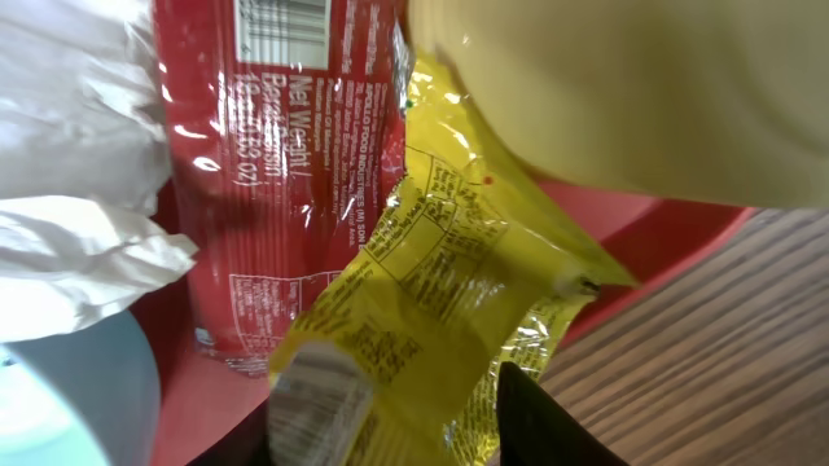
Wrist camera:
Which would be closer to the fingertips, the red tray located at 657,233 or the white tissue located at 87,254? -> My pick is the white tissue.
